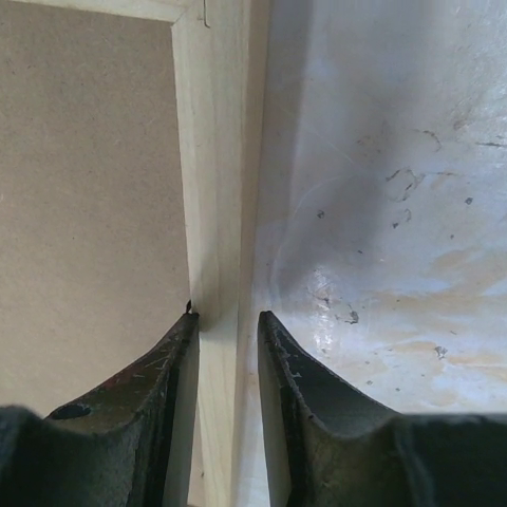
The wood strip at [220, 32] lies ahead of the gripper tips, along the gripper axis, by 17 millimetres.
